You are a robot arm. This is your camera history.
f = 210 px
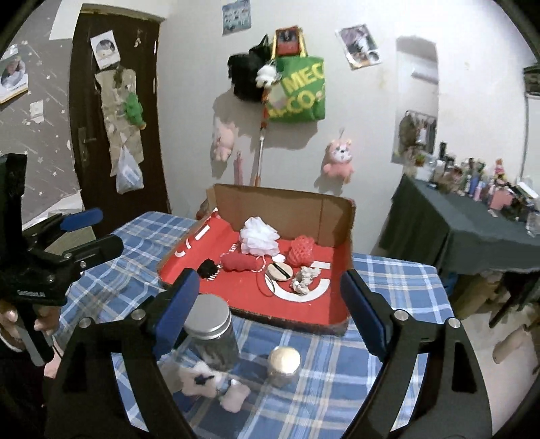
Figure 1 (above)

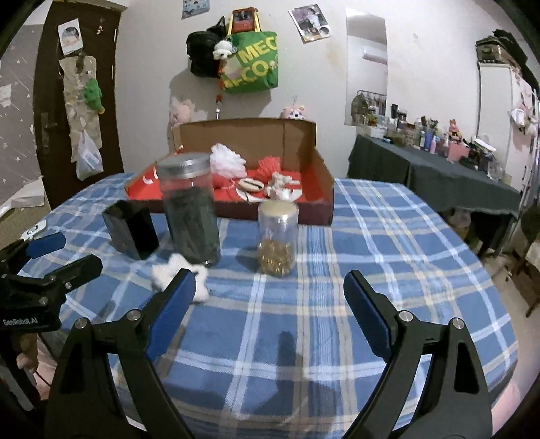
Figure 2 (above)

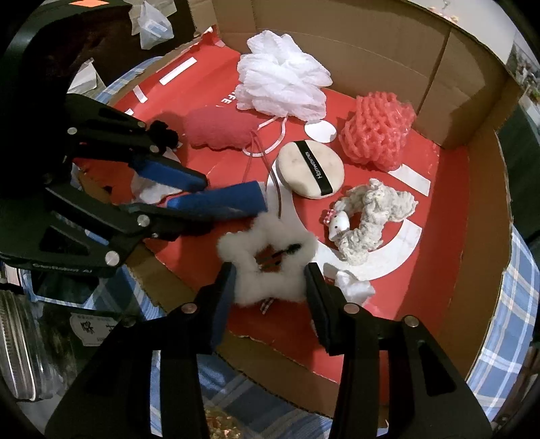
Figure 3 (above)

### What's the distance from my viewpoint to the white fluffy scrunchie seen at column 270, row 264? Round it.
roughly 0.13 metres

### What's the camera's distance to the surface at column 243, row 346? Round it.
roughly 0.10 metres

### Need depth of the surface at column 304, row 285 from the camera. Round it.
roughly 0.11 metres

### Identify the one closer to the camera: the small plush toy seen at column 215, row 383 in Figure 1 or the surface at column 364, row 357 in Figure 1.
the small plush toy seen at column 215, row 383 in Figure 1

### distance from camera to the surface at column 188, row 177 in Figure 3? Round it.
roughly 0.14 metres

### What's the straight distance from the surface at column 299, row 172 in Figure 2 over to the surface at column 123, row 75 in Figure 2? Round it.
roughly 1.68 metres

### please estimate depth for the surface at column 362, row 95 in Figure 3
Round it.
roughly 0.19 metres

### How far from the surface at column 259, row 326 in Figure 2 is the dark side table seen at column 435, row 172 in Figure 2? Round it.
roughly 0.87 metres

